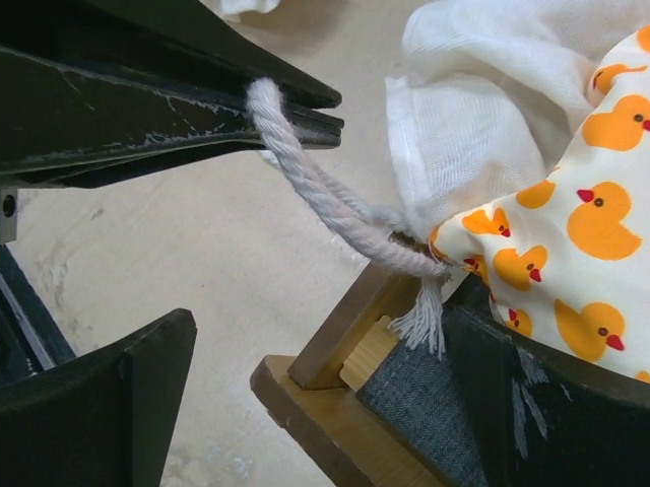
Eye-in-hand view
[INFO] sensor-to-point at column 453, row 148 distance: 14.2 centimetres
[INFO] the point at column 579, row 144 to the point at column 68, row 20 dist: 11.2 centimetres
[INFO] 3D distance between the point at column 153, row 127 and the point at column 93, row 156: 1.3 centimetres
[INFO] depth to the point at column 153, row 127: 8.3 centimetres
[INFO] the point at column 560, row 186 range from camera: 10.5 centimetres
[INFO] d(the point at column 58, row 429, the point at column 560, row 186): 11.6 centimetres
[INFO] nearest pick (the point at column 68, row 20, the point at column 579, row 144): The point at column 68, row 20
